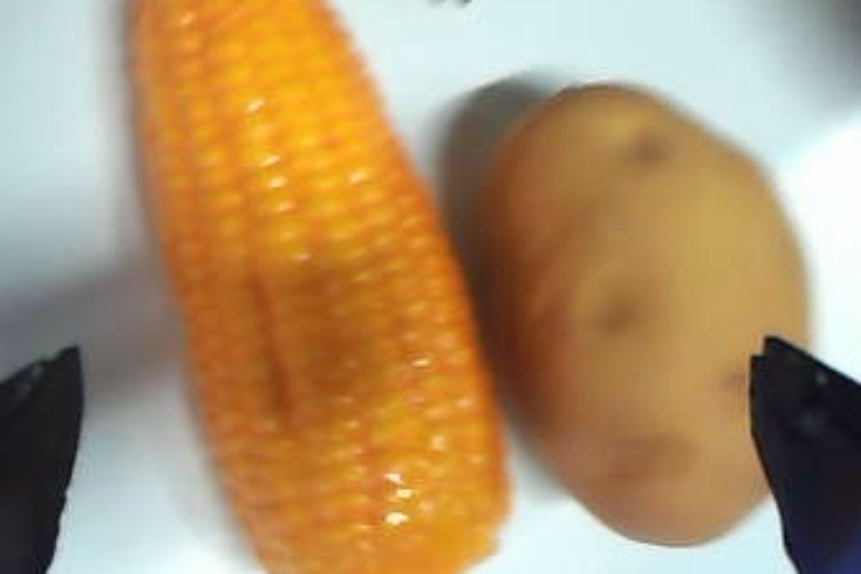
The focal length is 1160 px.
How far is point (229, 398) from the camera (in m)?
0.20
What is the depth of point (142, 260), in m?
0.23
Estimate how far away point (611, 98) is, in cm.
23.5
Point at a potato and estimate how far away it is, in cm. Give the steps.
Position in the image: (644, 267)
Edge pixels: (626, 87), (670, 541)
Apparent size = √((670 - 626)² + (541 - 87)²) = 456 px
Actual size ≈ 8.7 cm
Depth = focal length · actual size / apparent size = 1160 · 8.7 / 456 = 22.1 cm
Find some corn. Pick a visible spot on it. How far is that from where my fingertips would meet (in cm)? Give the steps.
Where the fingertips would meet: at (421, 382), depth ≈ 13.3 cm
Corn: at (319, 288), depth ≈ 19.5 cm
Forward = object depth - fingertip depth = 19.5 - 13.3 = 6.2 cm
Right of the fingertips ≈ -1.7 cm
Down from the fingertips ≈ -0.3 cm
Distance = √(forward² + right² + down²) = √(6.2² + (-1.7)² + (-0.3)²) = 6.4 cm
